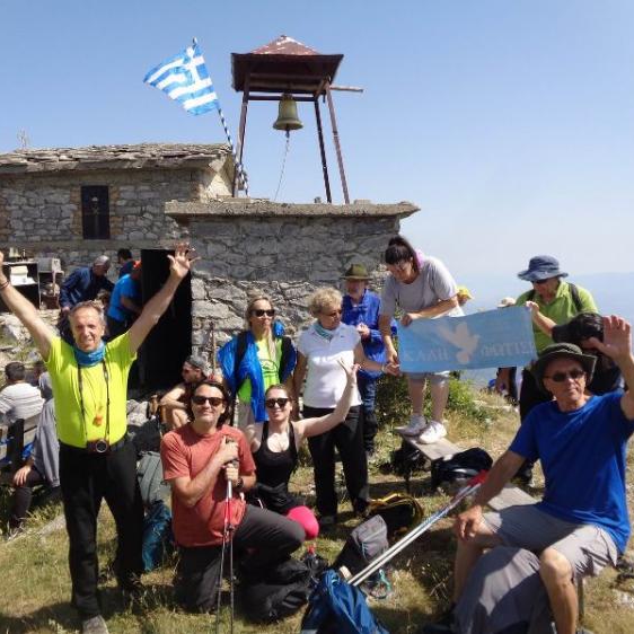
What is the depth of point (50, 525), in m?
4.867
